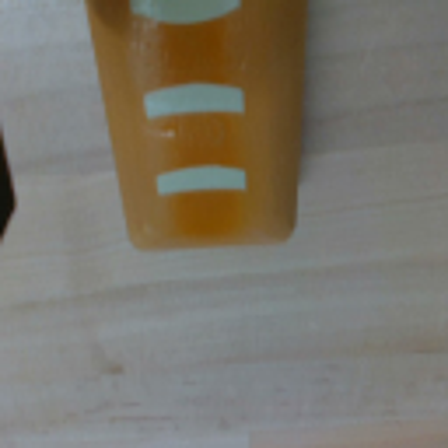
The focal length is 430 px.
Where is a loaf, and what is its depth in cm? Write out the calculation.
Pixel: (211, 124)
Endpoints: (110, 124), (299, 124)
Span in the image = 299 - 110 = 189 px
True span ≈ 4.3 cm
Distance = focal length × true span / span in the image = 430 × 4.3 / 189 = 9.8 cm
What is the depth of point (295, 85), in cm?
9.6
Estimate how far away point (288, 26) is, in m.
0.09
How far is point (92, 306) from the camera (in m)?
0.16
